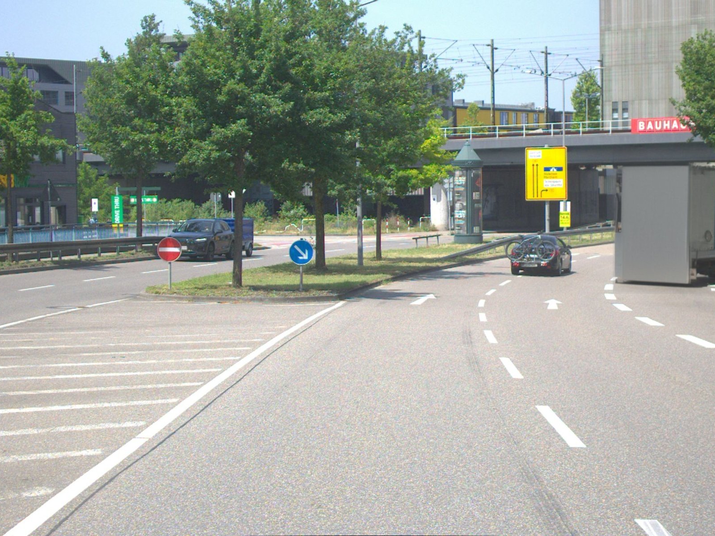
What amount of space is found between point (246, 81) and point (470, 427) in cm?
2367

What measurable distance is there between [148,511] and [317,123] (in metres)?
27.8

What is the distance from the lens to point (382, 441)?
11.8 metres

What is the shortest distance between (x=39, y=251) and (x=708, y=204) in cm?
2520

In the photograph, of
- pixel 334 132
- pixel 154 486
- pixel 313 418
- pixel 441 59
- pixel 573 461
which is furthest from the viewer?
pixel 441 59

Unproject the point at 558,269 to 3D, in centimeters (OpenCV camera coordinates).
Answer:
(698, 3, 5303)

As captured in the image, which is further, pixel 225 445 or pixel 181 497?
pixel 225 445

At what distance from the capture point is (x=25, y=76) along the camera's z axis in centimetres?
4995

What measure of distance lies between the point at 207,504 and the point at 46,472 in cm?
158

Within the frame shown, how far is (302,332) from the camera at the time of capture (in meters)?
24.7

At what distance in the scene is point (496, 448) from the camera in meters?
11.5

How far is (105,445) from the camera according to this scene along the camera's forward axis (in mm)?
11314

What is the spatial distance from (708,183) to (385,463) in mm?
40810

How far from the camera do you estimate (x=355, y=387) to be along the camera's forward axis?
16.2 m

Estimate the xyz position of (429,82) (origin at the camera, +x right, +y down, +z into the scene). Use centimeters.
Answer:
(237, -610, 5062)

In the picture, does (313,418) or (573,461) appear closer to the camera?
(573,461)

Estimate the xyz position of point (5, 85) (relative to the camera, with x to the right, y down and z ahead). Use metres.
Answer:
(-11.87, -6.10, 51.61)

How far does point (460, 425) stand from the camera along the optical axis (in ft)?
42.7

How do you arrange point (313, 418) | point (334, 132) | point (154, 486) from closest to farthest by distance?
point (154, 486) → point (313, 418) → point (334, 132)

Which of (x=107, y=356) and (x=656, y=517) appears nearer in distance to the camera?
(x=656, y=517)

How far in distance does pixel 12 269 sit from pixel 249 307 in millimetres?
16836

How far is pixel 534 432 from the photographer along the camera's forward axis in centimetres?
1255

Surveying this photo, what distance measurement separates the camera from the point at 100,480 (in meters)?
9.61
